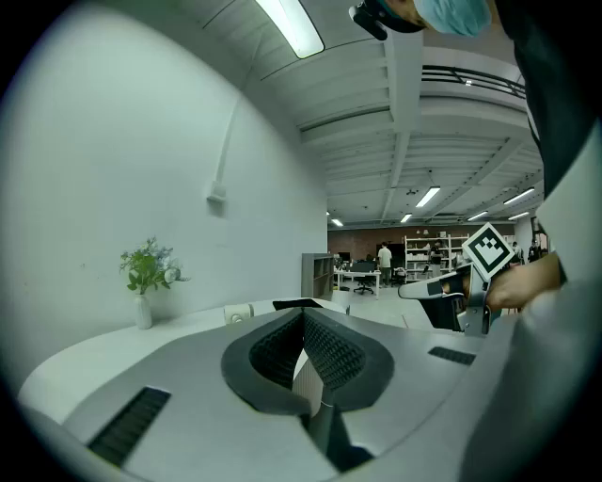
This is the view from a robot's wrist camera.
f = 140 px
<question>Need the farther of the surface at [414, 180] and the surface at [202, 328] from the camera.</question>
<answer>surface at [414, 180]</answer>
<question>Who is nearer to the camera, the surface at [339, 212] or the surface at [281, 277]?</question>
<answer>surface at [281, 277]</answer>
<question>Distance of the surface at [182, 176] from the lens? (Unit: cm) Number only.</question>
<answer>50</answer>
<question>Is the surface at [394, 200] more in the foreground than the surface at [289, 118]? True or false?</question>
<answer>false</answer>
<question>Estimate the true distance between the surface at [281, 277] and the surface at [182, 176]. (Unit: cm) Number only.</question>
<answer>99</answer>
